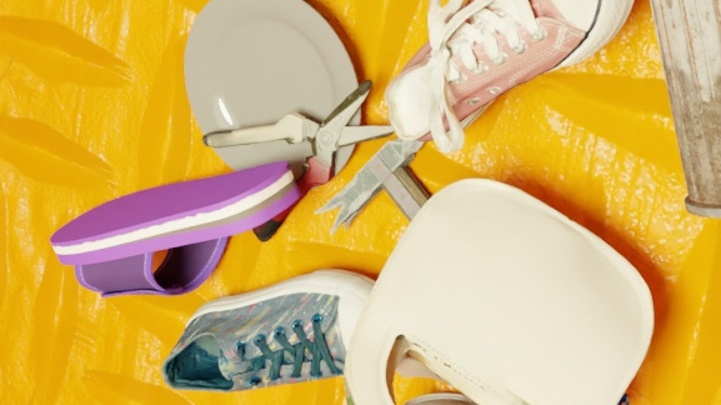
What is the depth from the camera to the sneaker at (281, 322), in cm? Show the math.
Opposite edges: (164, 377), (374, 281)
Actual size parallel to the image plane ≈ 18.6 cm
Size in the image = sqrt((374 - 164)^2 + (377 - 281)^2) = 231 px
Focal length ≈ 1150 px
Depth = focal length * actual size / size in the image = 1150 * 18.6 / 231 = 92.6 cm
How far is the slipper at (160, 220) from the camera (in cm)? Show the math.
Opposite edges: (57, 259), (302, 194)
Actual size parallel to the image plane ≈ 21.1 cm
Size in the image = sqrt((302 - 57)^2 + (259 - 194)^2) = 253 px
Depth = focal length * actual size / size in the image = 1150 * 21.1 / 253 = 95.9 cm
